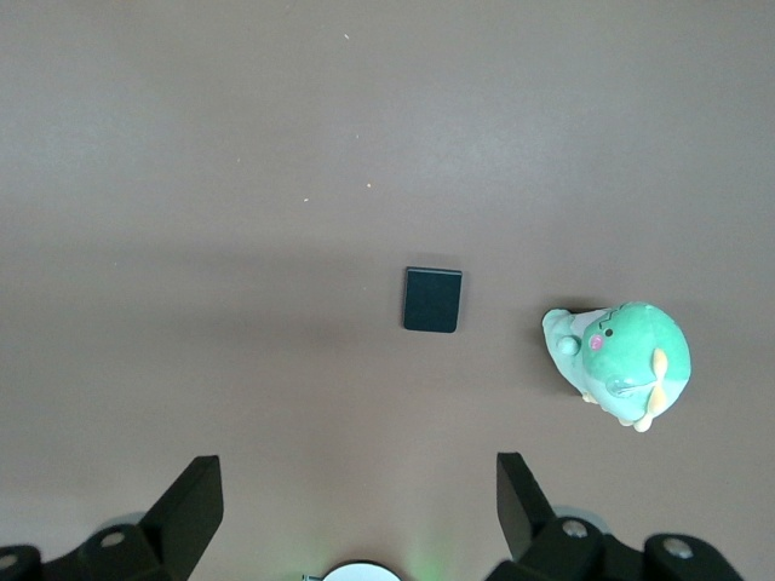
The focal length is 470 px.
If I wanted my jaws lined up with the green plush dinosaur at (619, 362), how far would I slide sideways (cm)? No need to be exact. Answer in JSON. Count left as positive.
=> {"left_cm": -24}
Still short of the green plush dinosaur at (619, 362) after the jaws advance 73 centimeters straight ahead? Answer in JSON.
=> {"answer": false}
